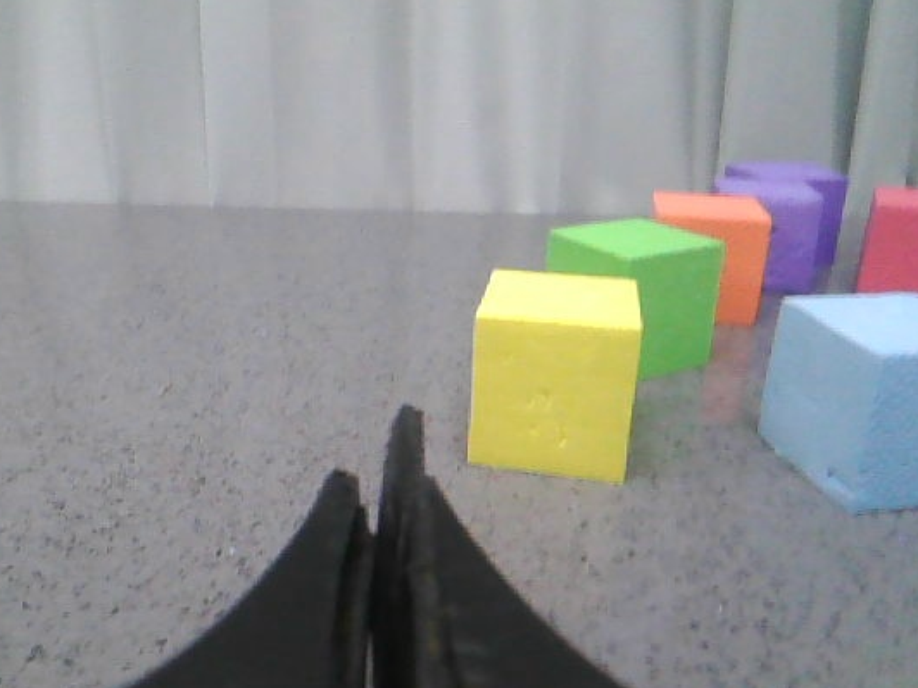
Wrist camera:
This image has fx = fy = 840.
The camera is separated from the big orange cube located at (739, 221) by 18 inches.
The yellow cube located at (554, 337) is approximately 2 inches in width.
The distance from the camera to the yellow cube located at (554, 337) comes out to 12 inches.
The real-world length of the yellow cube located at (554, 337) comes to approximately 3 inches.
